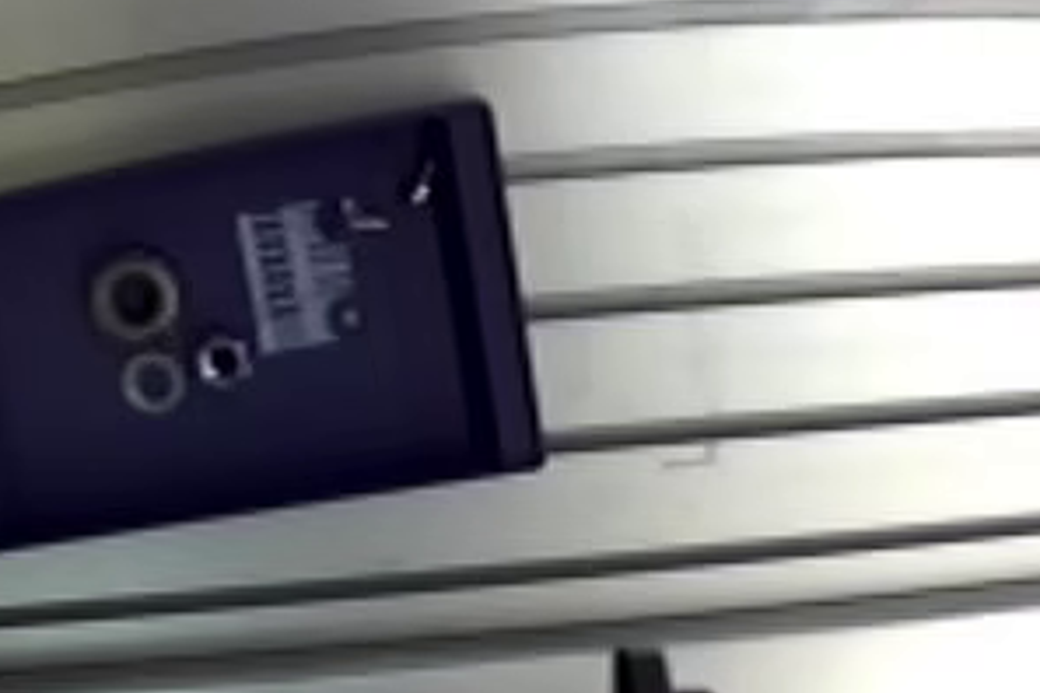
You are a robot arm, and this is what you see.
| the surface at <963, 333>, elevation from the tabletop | 0.0 cm |
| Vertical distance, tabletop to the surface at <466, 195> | 2.7 cm |
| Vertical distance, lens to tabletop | 46.5 cm |
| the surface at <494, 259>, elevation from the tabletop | 2.8 cm |
